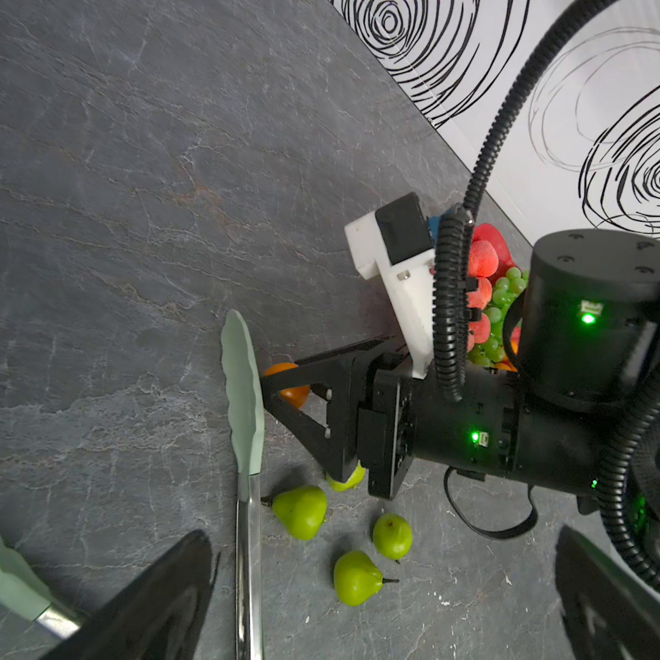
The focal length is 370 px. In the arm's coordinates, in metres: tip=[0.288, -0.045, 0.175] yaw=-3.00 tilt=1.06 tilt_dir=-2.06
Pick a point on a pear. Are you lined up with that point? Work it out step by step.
Pear: at (298, 507)
Where the gripper would land if lowered vertically: (168, 500)
Error right in the image ≈ 0.070 m
Error up in the image ≈ -0.007 m
Image right, in the arm's axes = (cos(yaw), sin(yaw)) = (cos(-3.00), sin(-3.00)) = (-0.990, -0.141)
Image up, in the arm's axes = (-sin(yaw), cos(yaw)) = (0.141, -0.990)
Move = error right × image right + error up × image up = 0.070 × (-0.990, -0.141) + (-0.007) × (0.141, -0.990) = (-0.070, -0.003) m
New position = tip + move = (0.288, -0.045) + (-0.070, -0.003) = (0.218, -0.048) m
Distance to move = √((-0.070)² + (-0.003)²) = 0.070 m
Lined up (within 0.02 m)? 0.070 ≥ 0.02, so no
